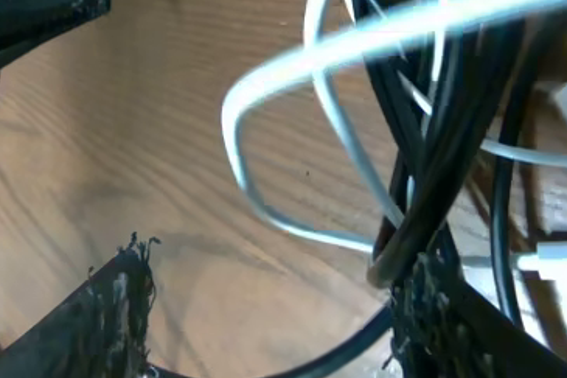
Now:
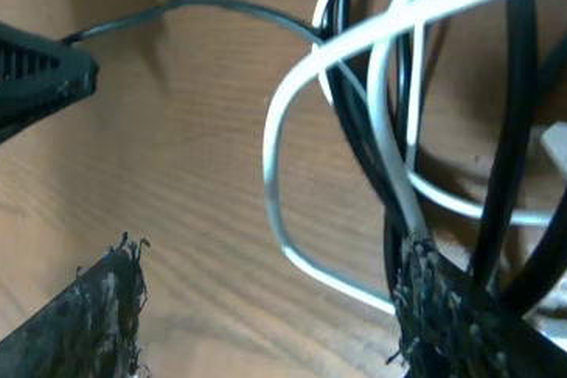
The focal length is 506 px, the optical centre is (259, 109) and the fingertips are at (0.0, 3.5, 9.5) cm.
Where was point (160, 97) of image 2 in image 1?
[174, 19]
